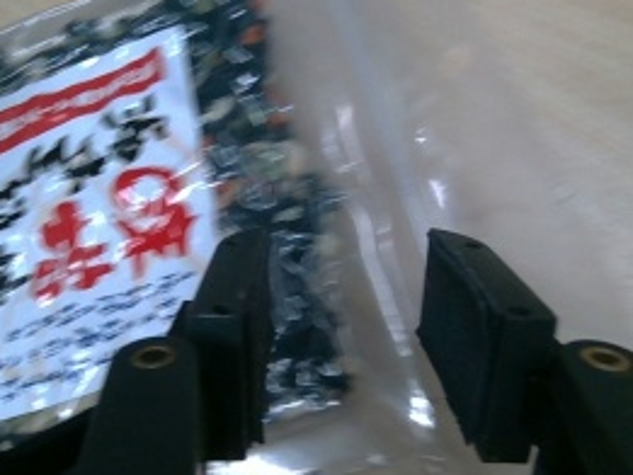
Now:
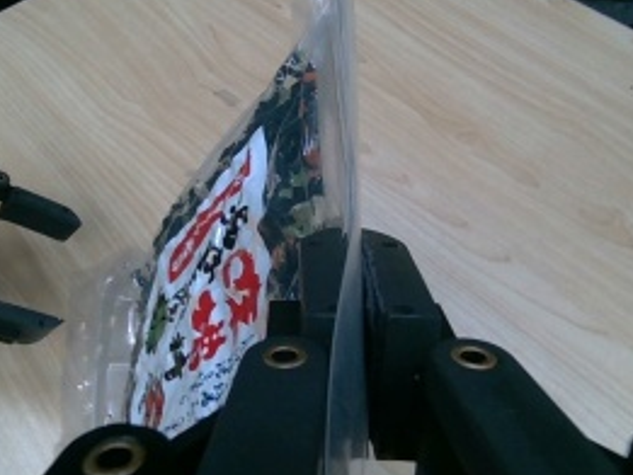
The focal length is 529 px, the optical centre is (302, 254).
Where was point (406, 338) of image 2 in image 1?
on the gripper
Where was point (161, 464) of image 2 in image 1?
on the gripper
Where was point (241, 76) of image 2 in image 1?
out of view
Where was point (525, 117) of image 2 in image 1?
out of view
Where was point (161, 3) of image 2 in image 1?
out of view
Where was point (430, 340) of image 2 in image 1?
on the gripper
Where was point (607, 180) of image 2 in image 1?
out of view
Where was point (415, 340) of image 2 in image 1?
on the gripper
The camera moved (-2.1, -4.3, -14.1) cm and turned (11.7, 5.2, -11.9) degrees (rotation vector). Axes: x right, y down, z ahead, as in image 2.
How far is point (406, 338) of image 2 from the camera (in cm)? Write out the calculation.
Match in image 1: it moves with the camera, so can't triangulate
Estimated depth ≈ 7.9 cm
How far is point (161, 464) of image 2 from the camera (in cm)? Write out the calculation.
Match in image 1: it moves with the camera, so can't triangulate
Estimated depth ≈ 5.7 cm
